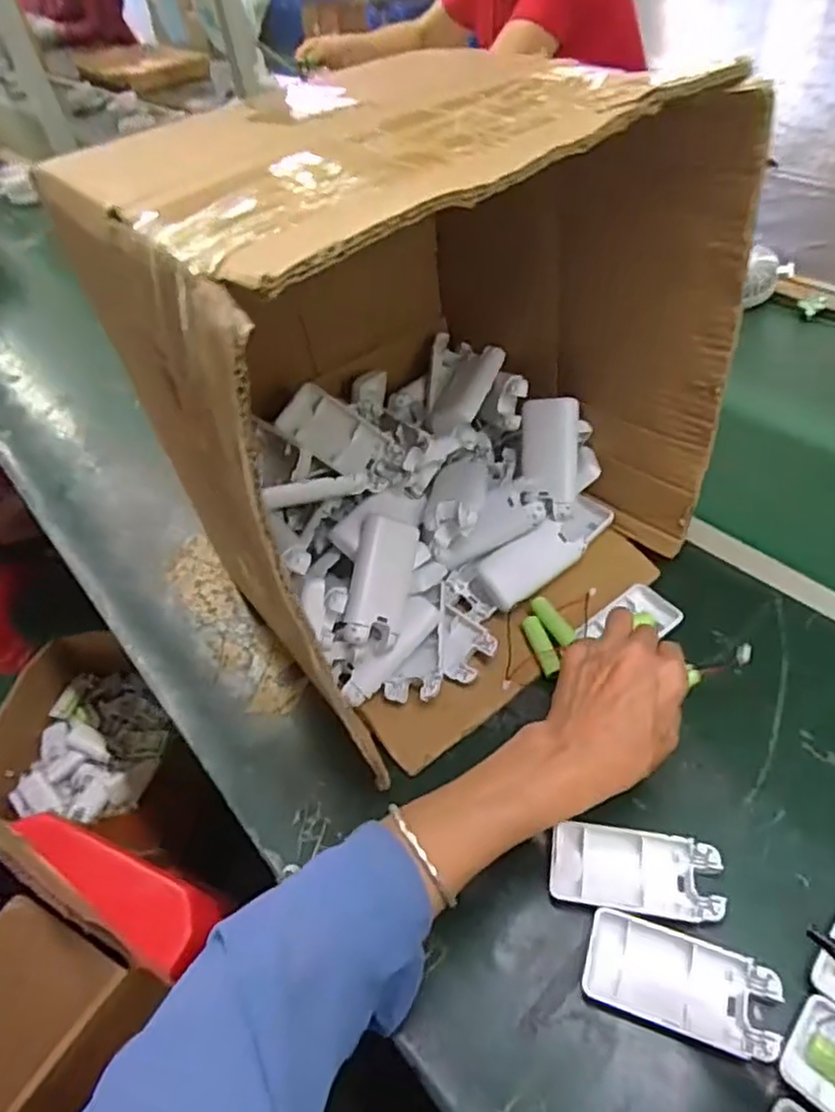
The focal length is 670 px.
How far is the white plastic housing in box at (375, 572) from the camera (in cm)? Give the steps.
Opposite edges: (385, 516), (360, 647)
Physical size ~ 9.5 cm
Apparent size = sqrt((385 - 360)**2 + (647 - 516)**2) = 133 px
Depth = focal length * physical size / apparent size = 670 * 9.5 / 133 = 47.9 cm
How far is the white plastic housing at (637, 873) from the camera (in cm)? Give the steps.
Opposite edges: (549, 871), (725, 898)
Physical size ~ 10.6 cm
Apparent size = sqrt((725 - 549)**2 + (898 - 871)**2) = 178 px
Depth = focal length * physical size / apparent size = 670 * 10.6 / 178 = 39.9 cm
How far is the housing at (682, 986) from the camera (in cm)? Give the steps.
Opposite edges: (584, 963), (782, 1036)
Physical size ~ 11.3 cm
Apparent size = sqrt((782 - 584)**2 + (1036 - 963)**2) = 211 px
Depth = focal length * physical size / apparent size = 670 * 11.3 / 211 = 35.9 cm
